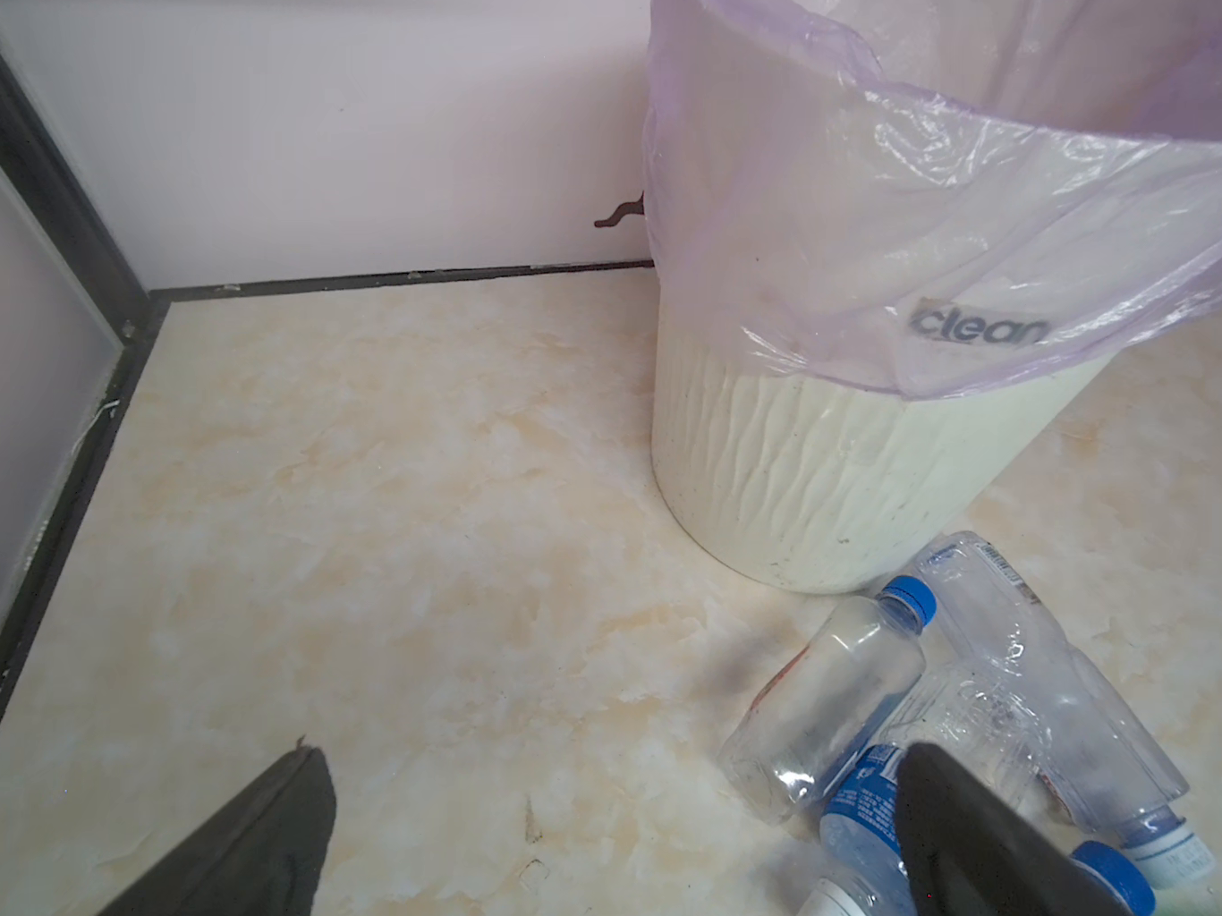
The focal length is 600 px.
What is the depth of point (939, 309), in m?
0.217
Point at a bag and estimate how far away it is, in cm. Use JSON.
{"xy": [993, 148], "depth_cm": 17.3}
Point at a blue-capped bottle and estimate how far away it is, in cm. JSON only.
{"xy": [814, 716], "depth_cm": 31.1}
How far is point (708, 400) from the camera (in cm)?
33.1
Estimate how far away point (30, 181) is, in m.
0.468
